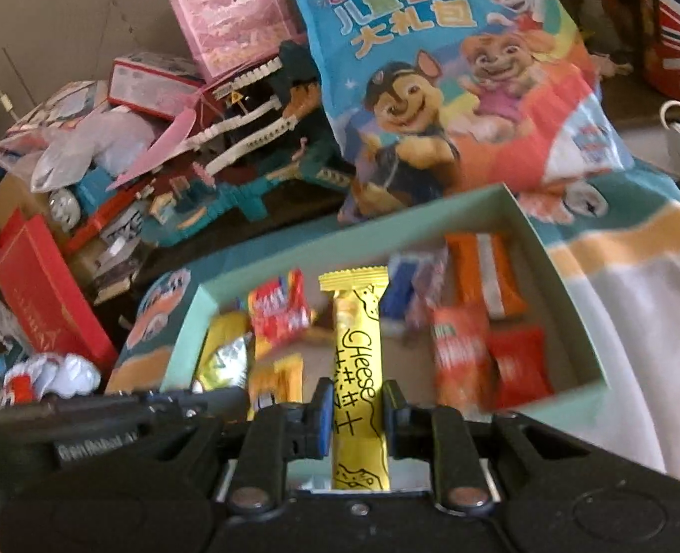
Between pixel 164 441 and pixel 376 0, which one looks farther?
pixel 376 0

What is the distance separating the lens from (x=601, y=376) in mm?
175

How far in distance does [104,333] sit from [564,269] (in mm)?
869

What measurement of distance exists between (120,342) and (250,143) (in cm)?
57.2

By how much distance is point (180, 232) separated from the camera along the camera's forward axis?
1.952 ft

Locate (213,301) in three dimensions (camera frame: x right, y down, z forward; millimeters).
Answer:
(-166, 32, 468)

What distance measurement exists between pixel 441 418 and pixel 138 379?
1.686ft

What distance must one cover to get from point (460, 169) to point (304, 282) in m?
0.223

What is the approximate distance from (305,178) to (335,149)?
0.268ft

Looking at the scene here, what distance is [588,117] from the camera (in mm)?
326

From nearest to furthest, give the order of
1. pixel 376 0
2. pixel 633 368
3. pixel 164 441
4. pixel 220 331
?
1. pixel 164 441
2. pixel 633 368
3. pixel 220 331
4. pixel 376 0

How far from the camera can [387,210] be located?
0.457m

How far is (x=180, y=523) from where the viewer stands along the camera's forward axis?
1.75 inches

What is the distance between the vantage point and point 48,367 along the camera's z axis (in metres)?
0.585

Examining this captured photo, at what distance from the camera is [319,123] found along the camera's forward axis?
0.638 metres

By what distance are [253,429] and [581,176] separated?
430mm

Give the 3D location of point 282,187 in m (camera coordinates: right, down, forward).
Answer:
(-0.105, -0.163, 0.664)

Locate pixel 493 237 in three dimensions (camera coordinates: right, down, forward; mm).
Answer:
(151, -40, 347)

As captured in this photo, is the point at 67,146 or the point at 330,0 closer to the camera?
the point at 330,0

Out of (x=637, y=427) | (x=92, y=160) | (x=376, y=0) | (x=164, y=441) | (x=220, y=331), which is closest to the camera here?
(x=164, y=441)

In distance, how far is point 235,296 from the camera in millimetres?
460

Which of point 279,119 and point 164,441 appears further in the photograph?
point 279,119

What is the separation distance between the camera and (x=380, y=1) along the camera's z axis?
0.466 metres
